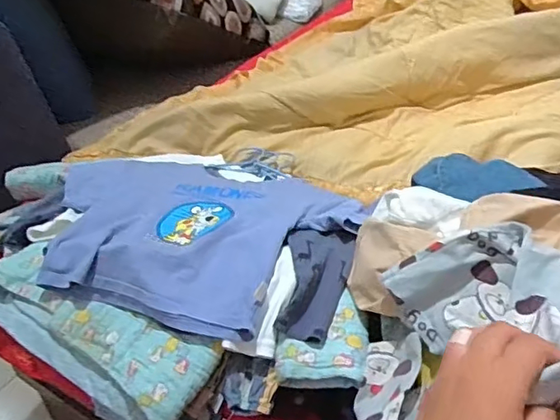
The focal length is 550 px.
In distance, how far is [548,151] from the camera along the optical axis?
0.936m

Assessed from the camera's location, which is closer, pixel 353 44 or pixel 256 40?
pixel 353 44

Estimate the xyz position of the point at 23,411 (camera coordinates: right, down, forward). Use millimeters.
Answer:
(-584, 459, 1231)

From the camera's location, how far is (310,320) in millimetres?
585

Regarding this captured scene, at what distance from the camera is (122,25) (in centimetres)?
141.7

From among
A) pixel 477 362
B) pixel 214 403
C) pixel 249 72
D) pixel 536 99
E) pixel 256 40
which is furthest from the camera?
pixel 256 40

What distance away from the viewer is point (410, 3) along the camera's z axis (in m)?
1.479

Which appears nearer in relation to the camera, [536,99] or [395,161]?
[395,161]

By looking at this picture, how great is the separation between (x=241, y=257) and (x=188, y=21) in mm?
795

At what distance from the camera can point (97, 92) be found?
1449 mm

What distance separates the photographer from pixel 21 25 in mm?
1224

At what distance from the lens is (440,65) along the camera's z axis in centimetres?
113.1

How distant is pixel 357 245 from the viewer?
25.35 inches

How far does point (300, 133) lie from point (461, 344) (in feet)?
2.528

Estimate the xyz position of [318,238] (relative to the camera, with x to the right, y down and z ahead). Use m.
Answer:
(0.047, 0.035, 0.663)

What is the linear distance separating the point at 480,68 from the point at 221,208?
2.549ft

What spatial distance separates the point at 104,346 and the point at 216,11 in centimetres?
106.5

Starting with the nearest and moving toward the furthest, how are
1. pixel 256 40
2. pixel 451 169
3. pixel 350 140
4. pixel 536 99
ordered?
pixel 451 169, pixel 350 140, pixel 536 99, pixel 256 40

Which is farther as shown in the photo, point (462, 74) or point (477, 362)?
point (462, 74)

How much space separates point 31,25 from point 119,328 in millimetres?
915

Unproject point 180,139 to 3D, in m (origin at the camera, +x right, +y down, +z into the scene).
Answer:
(-0.195, -0.139, 1.065)

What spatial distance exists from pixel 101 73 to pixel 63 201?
0.734 meters

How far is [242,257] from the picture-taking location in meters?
0.663
